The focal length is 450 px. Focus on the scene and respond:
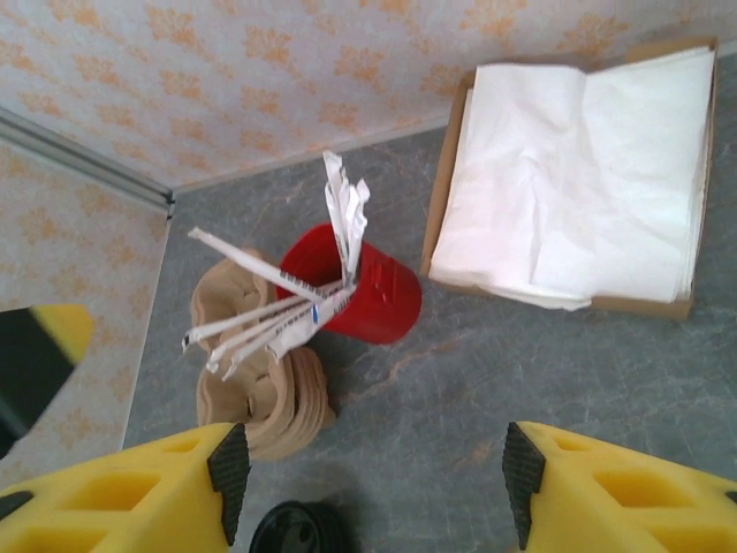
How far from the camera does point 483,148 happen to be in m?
0.423

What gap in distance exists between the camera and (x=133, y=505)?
7.3 cm

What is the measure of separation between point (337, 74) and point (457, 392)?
35.4cm

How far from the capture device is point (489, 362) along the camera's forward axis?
16.18 inches

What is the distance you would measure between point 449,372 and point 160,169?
59.5cm

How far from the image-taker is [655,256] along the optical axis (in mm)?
318

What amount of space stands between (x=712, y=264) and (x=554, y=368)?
0.143m

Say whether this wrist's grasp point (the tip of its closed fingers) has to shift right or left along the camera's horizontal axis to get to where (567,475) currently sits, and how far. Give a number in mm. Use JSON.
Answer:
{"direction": "right", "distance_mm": 29}

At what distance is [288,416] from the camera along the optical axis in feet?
1.266

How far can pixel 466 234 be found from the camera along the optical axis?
414mm

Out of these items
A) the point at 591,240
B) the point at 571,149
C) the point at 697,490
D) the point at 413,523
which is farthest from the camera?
the point at 413,523

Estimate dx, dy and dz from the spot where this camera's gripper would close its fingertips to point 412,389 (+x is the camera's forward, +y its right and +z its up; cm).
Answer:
(35.0, 3.9, -8.0)

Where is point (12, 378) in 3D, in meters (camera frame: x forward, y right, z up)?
(0.197, -0.159, -0.047)

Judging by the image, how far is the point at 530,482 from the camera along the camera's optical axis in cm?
8.0

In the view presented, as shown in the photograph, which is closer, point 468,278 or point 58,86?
point 468,278

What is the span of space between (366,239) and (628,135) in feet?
0.914

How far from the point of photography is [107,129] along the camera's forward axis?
0.639 m

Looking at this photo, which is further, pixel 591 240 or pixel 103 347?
pixel 103 347

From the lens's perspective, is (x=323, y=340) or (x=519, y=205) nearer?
(x=519, y=205)

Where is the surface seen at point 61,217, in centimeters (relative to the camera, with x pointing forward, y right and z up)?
(68.4, -47.8, 8.5)

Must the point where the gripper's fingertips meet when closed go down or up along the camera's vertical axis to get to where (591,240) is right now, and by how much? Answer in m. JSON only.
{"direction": "up", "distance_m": 0.060}

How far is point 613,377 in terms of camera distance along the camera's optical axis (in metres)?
0.356

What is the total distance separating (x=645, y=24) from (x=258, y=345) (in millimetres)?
427

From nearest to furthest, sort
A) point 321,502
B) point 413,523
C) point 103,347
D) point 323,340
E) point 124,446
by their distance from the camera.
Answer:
point 413,523 < point 321,502 < point 323,340 < point 124,446 < point 103,347

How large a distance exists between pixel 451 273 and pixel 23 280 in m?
0.618

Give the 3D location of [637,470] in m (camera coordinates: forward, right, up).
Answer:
(0.071, 0.042, -0.031)

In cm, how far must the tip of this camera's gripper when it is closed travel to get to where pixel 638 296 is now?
28.8
